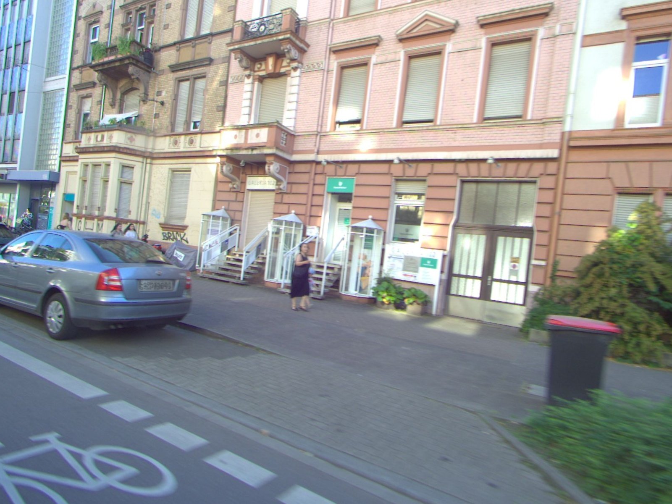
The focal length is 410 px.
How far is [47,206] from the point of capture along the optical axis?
1046 inches

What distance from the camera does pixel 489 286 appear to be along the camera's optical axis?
11505 mm

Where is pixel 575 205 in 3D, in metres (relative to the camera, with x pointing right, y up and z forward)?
(5.89, 1.10, 10.35)

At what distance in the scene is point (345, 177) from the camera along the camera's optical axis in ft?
45.0

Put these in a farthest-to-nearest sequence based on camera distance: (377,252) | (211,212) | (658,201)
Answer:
1. (211,212)
2. (377,252)
3. (658,201)

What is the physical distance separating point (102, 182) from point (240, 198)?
7.58 metres

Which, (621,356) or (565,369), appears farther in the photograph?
(621,356)

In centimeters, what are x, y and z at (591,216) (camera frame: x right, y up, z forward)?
(617, 81, 1019)

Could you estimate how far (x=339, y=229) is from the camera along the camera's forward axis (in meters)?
14.6

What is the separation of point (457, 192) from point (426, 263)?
211 centimetres

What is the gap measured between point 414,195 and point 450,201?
1284 mm

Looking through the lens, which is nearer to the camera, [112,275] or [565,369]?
[565,369]

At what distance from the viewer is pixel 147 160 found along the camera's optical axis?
18545mm

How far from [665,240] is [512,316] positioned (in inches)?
152

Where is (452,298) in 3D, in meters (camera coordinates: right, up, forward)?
(3.37, -1.30, 12.00)

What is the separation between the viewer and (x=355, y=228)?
510 inches

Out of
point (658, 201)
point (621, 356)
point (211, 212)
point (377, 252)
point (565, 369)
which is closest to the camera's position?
point (565, 369)

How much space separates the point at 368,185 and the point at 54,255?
9072 mm

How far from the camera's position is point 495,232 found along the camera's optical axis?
11.5 meters

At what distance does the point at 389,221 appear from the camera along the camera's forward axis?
42.2 feet

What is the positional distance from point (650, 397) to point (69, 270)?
26.6 feet

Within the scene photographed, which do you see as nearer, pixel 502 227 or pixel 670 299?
pixel 670 299

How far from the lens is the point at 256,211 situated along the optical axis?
1562 centimetres
